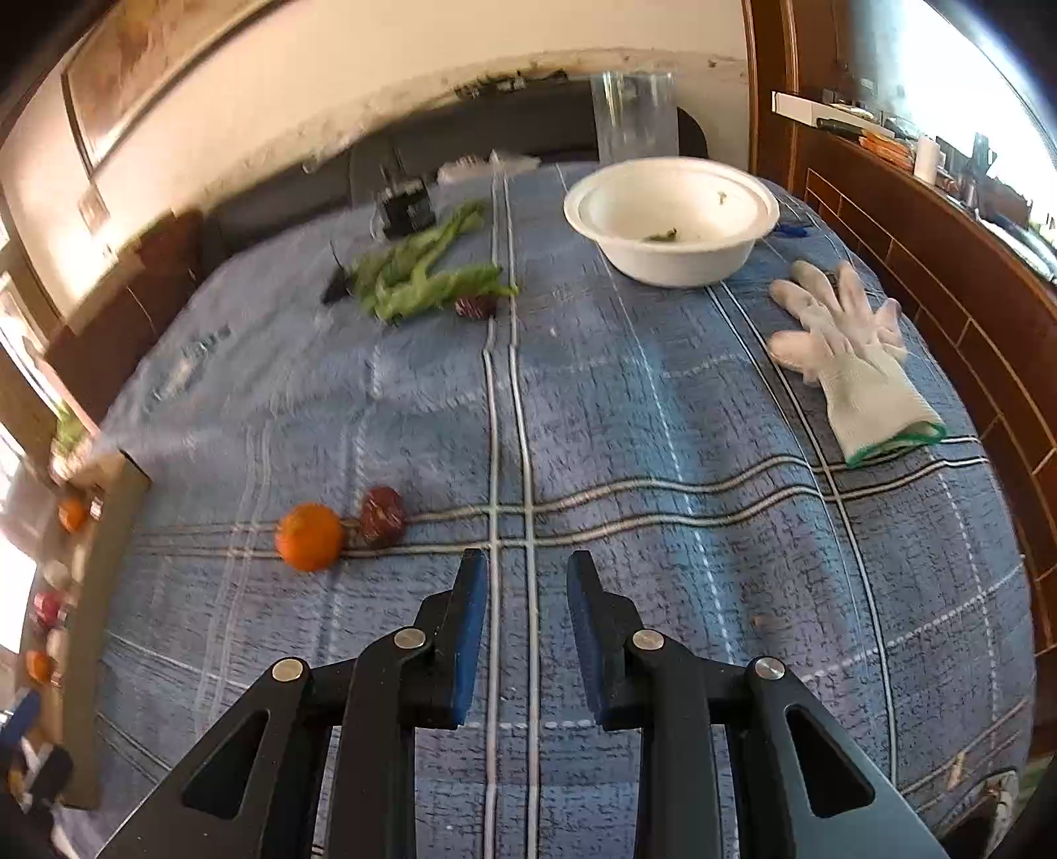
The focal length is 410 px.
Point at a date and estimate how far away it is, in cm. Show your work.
Position in the image: (382, 516)
Endpoints: (382, 485), (382, 548)
Size in the image = 548 - 485 = 63 px
Actual size ≈ 2.8 cm
Distance from the camera = focal length * actual size / size in the image = 410 * 2.8 / 63 = 18.2 cm
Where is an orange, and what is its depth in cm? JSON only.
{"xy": [309, 536], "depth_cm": 15.9}
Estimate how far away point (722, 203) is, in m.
0.24
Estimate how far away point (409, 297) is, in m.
0.26
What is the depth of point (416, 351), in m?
0.24
